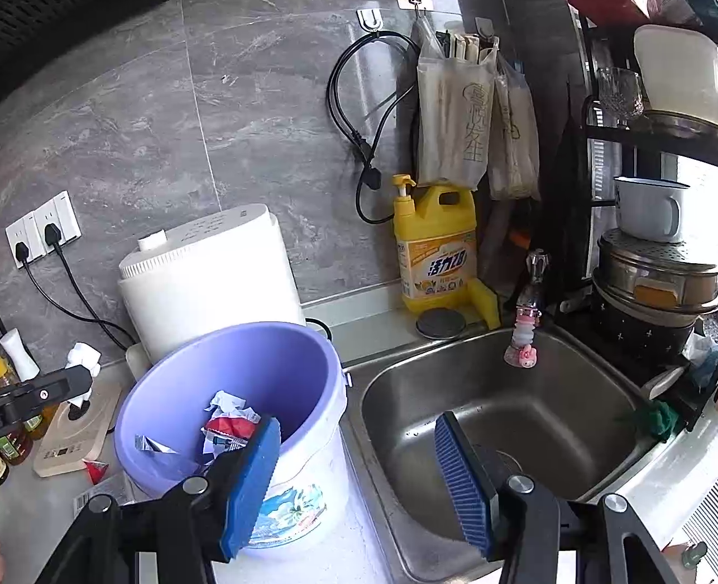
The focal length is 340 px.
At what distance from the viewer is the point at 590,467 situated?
386 mm

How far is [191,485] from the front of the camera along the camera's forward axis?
66 millimetres

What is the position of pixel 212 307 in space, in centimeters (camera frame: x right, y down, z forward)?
(-14.7, 1.3, 32.5)

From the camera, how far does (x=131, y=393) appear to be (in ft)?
0.809

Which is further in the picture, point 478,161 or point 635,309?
point 478,161

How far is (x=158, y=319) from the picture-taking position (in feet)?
1.028

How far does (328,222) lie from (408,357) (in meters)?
0.258

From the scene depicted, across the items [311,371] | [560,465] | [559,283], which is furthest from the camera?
[559,283]

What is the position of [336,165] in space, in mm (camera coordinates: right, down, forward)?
(-35, -209, 538)

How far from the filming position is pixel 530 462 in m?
0.455

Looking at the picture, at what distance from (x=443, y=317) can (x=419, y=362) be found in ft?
0.312

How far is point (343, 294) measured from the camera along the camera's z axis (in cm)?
62.6

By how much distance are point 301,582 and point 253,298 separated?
284mm

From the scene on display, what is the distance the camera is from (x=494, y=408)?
1.871 ft

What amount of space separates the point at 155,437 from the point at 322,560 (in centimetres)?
19.1

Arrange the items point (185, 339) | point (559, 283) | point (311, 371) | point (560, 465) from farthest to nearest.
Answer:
point (559, 283)
point (560, 465)
point (185, 339)
point (311, 371)

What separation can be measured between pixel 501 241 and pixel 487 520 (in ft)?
2.045

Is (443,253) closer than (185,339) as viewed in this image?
No

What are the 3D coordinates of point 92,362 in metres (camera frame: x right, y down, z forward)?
(-0.163, 0.038, 0.161)

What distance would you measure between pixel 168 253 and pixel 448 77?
469mm

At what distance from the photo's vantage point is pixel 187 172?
0.475m

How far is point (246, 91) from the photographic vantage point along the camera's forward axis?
45.2 cm
